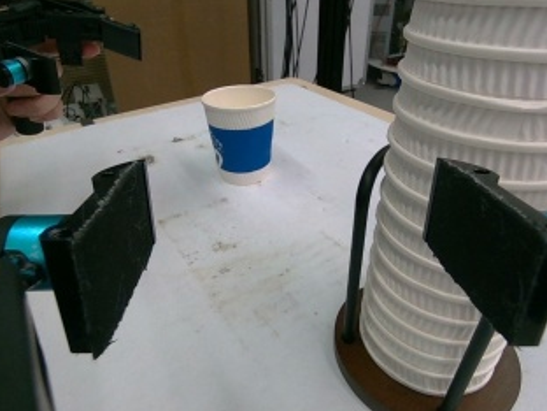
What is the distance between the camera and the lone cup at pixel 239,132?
38.6 cm

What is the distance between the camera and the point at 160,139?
53.3 cm

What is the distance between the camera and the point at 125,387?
22.6 cm

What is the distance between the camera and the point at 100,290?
7.8 cm

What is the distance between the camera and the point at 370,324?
22.2 cm

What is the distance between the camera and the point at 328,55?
154.2 cm

